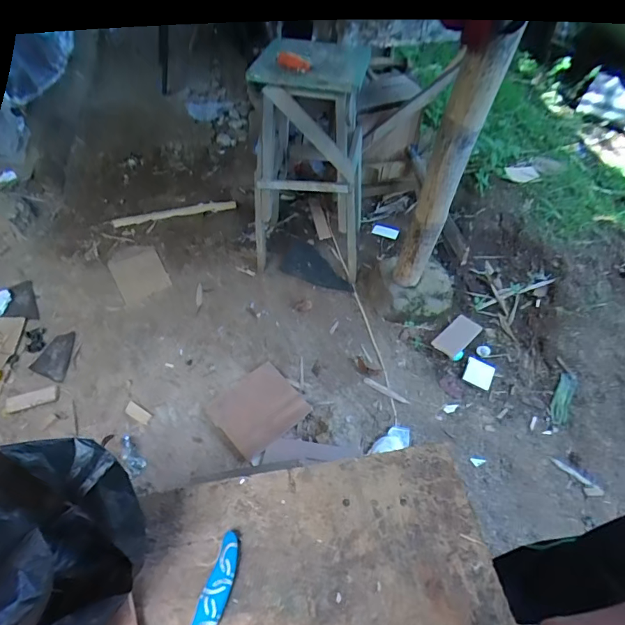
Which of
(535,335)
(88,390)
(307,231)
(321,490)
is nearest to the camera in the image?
(321,490)

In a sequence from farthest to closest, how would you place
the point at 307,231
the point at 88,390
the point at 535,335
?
the point at 307,231 → the point at 535,335 → the point at 88,390

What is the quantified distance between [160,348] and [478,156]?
5.520 feet

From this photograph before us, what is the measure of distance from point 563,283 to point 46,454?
174.0 cm

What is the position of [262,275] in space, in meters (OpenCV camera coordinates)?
(-0.185, -0.136, 1.553)

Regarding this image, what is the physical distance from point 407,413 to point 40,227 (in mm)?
1571

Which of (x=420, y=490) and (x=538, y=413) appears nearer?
(x=420, y=490)

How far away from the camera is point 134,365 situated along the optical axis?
133.0 centimetres

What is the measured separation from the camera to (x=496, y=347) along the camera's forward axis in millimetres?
1452

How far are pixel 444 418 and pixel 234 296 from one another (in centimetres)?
81.8

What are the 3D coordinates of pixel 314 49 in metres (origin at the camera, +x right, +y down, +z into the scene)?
(0.008, -0.837, 1.334)

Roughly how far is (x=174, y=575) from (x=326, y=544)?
13.9cm

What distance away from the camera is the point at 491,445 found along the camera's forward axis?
1.275 metres

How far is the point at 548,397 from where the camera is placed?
1.347 meters

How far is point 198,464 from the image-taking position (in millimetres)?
1177

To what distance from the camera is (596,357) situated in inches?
55.53

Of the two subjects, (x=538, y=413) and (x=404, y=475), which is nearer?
(x=404, y=475)

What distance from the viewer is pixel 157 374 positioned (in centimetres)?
133.2

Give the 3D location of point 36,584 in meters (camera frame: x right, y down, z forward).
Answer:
(-0.158, 0.156, 0.240)

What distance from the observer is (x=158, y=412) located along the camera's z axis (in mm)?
1261

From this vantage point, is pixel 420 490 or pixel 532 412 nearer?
pixel 420 490

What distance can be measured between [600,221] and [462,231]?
603 mm

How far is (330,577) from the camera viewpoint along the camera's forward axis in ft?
1.246
